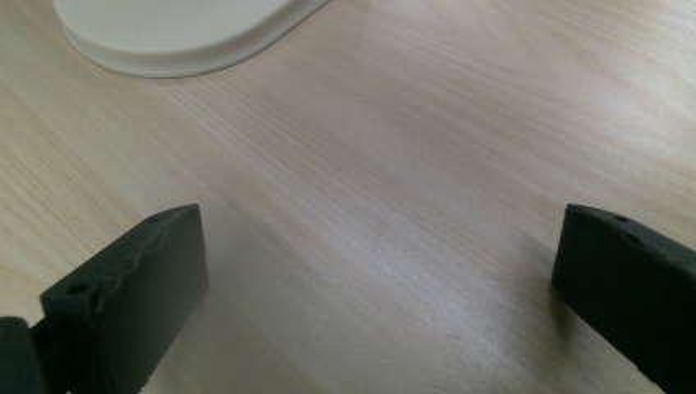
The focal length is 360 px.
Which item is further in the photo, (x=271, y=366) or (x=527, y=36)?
(x=527, y=36)

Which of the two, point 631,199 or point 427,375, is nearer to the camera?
point 427,375

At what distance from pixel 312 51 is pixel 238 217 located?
0.07m

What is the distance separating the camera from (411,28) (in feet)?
0.47

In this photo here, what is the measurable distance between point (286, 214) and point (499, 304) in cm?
6.5

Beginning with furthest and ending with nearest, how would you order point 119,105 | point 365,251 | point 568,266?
point 119,105 → point 365,251 → point 568,266

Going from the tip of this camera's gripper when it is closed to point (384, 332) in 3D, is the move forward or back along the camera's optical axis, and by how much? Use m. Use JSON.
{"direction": "back", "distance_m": 0.020}

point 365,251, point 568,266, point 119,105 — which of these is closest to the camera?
point 568,266

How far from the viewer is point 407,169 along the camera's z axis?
0.12m

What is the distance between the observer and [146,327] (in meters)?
0.06

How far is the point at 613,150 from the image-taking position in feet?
0.39

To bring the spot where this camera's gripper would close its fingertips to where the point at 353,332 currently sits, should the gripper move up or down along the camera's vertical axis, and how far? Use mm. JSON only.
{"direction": "down", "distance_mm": 28}

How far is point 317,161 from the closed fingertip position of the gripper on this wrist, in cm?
2.6

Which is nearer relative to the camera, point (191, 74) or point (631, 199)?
point (631, 199)

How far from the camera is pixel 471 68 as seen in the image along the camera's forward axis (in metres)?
0.14

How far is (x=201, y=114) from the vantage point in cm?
12.4

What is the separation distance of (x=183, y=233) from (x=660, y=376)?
93mm

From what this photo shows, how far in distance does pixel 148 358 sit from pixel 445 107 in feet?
0.37

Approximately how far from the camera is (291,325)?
0.09 metres

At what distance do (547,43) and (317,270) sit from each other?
12.7 centimetres

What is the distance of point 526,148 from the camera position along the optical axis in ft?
0.39

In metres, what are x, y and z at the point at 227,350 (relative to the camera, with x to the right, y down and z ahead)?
(-0.030, 0.038, 0.088)

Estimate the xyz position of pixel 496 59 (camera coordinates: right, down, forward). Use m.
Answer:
(0.058, -0.053, 0.137)

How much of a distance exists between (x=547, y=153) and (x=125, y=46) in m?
0.15

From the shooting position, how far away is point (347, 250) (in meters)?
0.10

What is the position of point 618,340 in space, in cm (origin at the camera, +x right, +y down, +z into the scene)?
(5.4, 2.9, 7.0)

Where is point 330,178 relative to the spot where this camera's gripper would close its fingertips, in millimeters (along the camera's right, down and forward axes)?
(-14, -12, 1)
